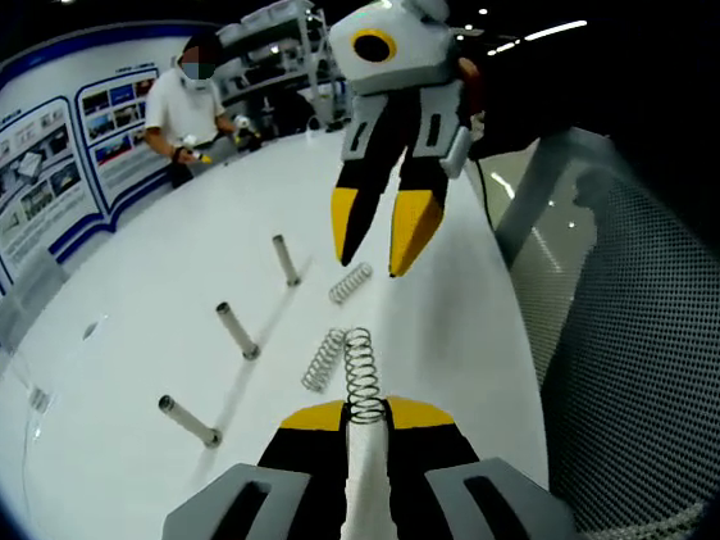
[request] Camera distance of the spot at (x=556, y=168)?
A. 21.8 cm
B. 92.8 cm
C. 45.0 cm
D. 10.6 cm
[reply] A. 21.8 cm
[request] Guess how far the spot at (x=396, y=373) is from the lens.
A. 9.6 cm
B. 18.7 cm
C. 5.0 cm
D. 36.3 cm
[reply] B. 18.7 cm
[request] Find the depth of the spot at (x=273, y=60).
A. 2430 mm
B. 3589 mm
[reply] A. 2430 mm
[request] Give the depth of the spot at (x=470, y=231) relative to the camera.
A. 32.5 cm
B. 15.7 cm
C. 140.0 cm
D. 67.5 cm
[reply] A. 32.5 cm
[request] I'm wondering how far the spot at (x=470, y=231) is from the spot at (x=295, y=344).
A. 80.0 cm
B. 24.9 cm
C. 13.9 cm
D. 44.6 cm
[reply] B. 24.9 cm
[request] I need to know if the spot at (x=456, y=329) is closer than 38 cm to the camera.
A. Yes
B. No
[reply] A. Yes
